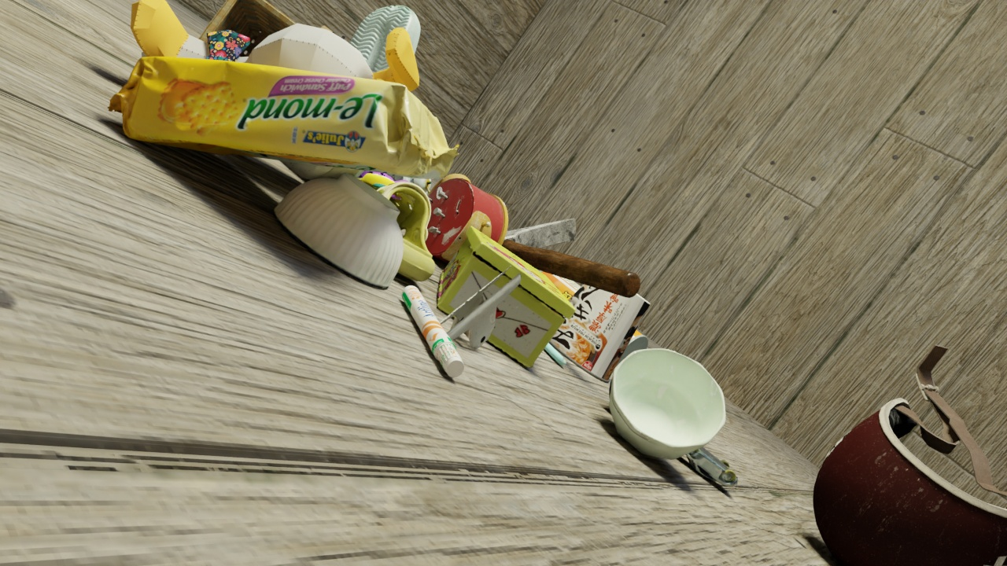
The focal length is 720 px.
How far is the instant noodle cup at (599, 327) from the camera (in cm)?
100.7
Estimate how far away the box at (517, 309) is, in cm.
80.7
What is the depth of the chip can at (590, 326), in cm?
120.8
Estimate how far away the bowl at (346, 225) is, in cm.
62.7
